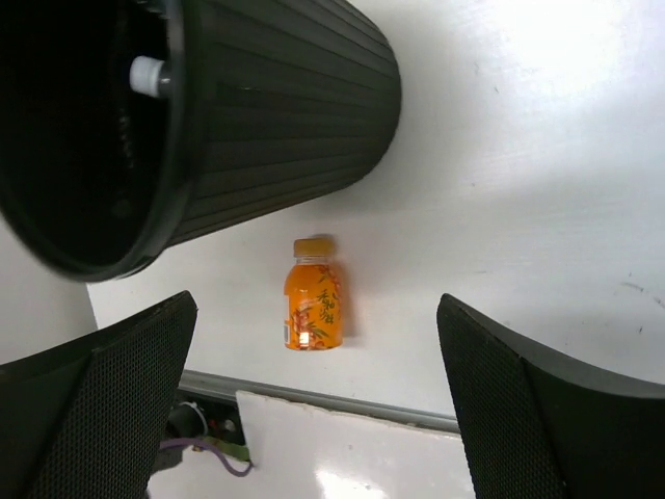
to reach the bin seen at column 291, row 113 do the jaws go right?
no
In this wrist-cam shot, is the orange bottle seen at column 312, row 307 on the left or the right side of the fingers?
Easy: left.
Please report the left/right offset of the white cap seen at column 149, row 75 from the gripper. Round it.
Looks like 15 centimeters left.
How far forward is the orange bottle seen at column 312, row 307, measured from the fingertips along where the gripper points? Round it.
The orange bottle seen at column 312, row 307 is 14 centimeters ahead.
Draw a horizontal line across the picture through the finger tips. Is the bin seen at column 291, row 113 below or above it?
In the picture, the bin seen at column 291, row 113 is above the finger tips.
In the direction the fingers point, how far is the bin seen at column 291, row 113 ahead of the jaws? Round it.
Around 12 centimeters to go.
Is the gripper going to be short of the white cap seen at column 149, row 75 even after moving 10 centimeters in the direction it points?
yes
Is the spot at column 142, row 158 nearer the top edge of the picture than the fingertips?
Yes.
